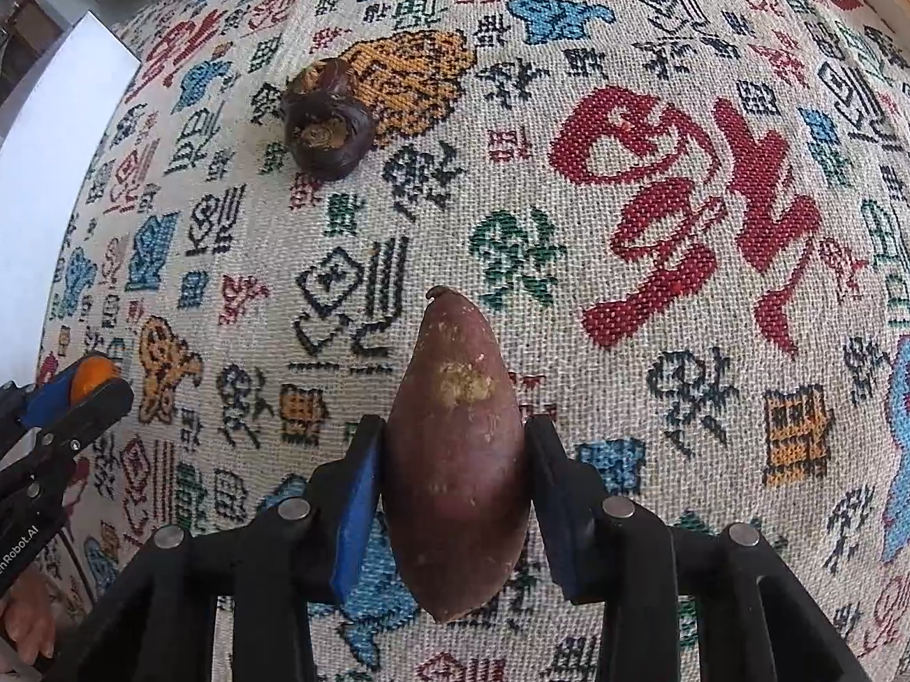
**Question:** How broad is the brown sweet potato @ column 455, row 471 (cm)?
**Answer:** 3.4 cm.

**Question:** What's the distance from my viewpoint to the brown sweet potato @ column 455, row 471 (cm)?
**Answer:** 9.1 cm.

